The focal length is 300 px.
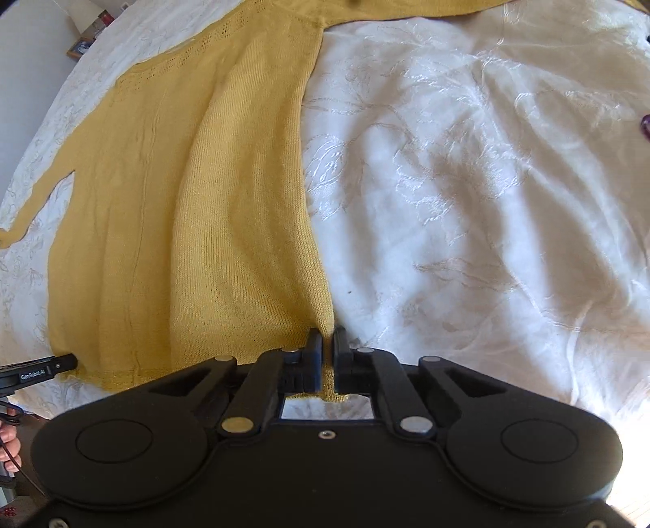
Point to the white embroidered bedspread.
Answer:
(467, 183)

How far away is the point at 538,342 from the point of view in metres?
0.115

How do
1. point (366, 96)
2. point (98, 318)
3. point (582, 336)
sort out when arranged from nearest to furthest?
point (582, 336) → point (366, 96) → point (98, 318)

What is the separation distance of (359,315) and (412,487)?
108 millimetres

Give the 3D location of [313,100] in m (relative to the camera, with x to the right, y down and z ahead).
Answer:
(-0.013, -0.119, 0.192)

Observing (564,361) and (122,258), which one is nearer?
(564,361)

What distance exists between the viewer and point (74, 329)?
209 millimetres

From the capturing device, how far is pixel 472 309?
0.428 feet

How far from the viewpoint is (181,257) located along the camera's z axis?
0.157 metres

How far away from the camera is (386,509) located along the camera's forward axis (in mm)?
35

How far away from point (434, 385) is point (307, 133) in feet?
0.550

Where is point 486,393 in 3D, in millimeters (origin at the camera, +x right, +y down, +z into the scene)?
(42, 34, 69)

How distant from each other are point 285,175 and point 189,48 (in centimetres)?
33.3

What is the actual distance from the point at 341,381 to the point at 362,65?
21.1cm

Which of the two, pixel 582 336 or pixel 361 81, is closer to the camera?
pixel 582 336

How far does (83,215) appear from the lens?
0.260 m

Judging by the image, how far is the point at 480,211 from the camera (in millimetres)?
138

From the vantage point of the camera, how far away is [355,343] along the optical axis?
14.5 cm
